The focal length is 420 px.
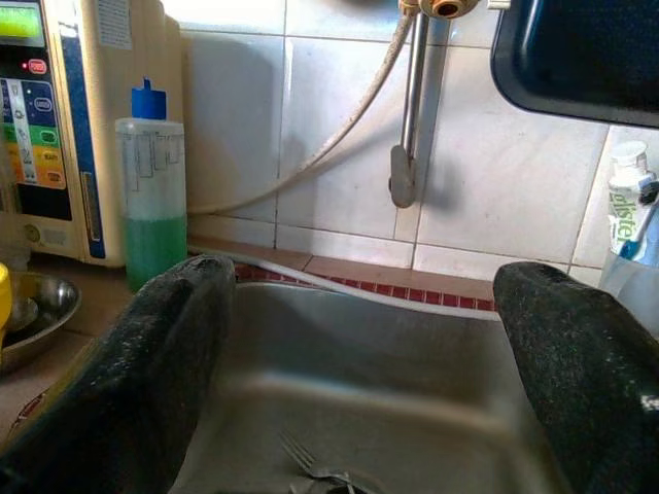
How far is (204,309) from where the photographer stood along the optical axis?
3.12 inches

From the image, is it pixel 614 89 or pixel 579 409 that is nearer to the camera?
pixel 579 409

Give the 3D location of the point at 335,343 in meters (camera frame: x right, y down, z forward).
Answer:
(0.008, 0.121, 0.499)

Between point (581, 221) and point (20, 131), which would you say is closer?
point (20, 131)

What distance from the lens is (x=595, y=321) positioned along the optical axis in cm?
6.9

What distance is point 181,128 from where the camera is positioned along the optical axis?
1.268 feet

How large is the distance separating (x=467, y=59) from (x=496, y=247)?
0.749 feet

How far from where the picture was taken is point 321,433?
467 millimetres

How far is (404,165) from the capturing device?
0.448 meters

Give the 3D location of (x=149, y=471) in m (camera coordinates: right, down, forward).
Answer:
(-0.027, 0.035, 0.063)

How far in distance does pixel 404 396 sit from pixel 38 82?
503mm

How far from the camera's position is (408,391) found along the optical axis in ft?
1.638

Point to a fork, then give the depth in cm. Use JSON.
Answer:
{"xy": [310, 464], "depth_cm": 43.0}

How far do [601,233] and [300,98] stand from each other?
0.403m

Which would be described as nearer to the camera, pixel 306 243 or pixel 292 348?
pixel 292 348

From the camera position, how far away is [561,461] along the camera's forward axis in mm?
75

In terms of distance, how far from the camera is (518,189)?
19.62 inches

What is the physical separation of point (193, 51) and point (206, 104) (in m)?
0.065
